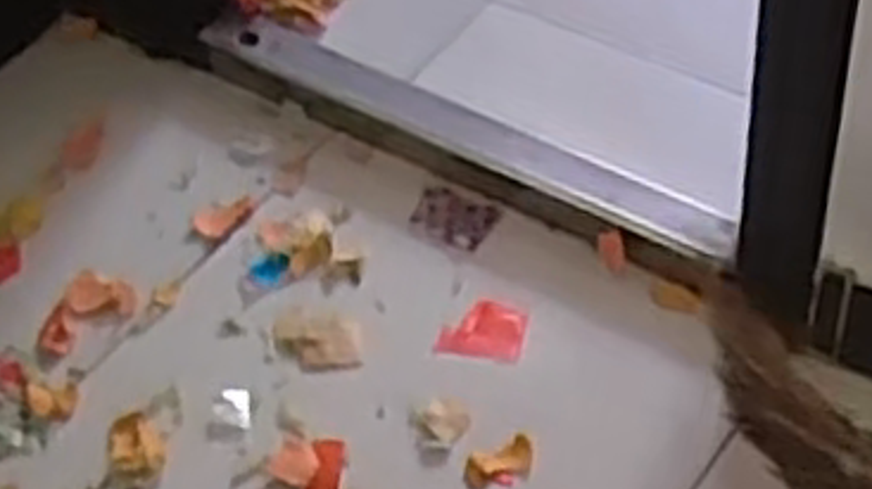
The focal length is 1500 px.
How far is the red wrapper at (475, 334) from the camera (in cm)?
158.2
